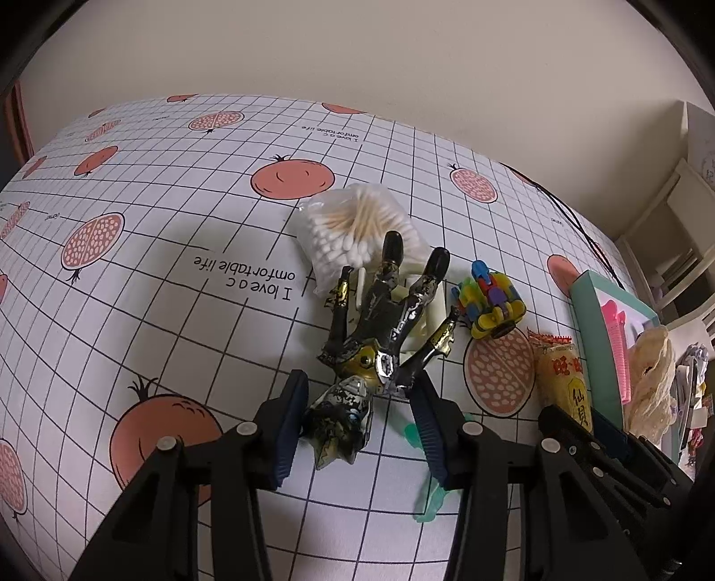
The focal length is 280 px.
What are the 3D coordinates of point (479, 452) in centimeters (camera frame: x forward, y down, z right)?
(6.1, 3.9, 3.4)

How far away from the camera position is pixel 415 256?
162mm

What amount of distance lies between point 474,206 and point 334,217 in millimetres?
170

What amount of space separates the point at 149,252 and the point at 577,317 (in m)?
0.360

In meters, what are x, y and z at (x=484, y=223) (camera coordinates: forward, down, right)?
(0.233, -0.080, 0.122)

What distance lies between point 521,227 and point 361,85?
331 mm

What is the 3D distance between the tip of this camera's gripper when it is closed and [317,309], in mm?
45

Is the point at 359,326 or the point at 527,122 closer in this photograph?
the point at 359,326

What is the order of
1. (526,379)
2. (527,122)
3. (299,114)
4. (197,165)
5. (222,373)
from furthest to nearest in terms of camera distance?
(527,122) > (299,114) > (197,165) > (526,379) > (222,373)

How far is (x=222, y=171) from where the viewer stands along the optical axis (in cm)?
19.9

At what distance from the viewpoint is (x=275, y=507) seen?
3.79 inches

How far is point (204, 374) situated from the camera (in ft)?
0.393

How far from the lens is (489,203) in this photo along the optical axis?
0.847 feet

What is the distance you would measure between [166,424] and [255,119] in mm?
330

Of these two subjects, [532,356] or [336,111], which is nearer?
[532,356]

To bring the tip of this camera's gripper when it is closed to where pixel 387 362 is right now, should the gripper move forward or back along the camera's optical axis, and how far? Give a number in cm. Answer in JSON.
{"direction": "back", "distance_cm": 2.6}

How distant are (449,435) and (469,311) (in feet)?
0.323

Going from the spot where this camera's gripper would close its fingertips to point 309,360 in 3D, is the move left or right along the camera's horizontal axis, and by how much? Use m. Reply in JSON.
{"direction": "left", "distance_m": 0.023}

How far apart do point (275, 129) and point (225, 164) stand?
3.52 inches

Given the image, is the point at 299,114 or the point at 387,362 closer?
the point at 387,362

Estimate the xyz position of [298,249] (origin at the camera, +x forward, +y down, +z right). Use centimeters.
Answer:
(17.0, -3.7, -3.7)

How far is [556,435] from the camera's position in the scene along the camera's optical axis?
11.6 cm

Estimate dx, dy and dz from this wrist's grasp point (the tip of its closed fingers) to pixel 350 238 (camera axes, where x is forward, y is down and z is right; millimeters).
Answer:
(13, -71, -2)

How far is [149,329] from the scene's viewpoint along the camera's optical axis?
0.123m

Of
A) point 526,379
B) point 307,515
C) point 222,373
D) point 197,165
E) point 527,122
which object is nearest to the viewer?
point 307,515

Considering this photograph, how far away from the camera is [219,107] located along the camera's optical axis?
0.274m

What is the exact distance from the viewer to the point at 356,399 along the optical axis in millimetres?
98
